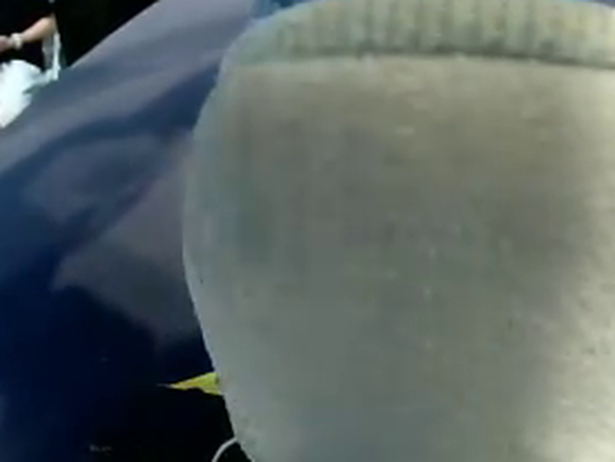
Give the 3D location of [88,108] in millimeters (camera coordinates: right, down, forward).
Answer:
(-190, -93, 354)

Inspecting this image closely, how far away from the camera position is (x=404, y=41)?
4.4 cm

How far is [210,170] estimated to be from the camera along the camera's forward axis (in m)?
0.057

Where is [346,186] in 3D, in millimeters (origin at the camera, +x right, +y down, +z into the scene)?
(4, -5, 48)

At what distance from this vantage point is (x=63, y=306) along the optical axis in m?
0.191

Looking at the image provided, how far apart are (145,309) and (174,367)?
0.033 metres

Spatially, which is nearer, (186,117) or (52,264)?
(52,264)

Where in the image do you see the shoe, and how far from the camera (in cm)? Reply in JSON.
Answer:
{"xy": [460, 313], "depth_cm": 4.7}

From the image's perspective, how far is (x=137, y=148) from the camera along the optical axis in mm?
283

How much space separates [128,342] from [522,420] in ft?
0.513

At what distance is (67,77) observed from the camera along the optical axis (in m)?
0.437

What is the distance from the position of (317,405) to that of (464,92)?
0.041 metres

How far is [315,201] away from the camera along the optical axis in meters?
0.049

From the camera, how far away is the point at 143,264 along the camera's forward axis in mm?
201

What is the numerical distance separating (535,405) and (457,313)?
0.051 ft

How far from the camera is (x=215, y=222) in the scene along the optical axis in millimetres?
58

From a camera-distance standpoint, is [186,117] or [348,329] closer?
[348,329]

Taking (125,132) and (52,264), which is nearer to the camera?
(52,264)
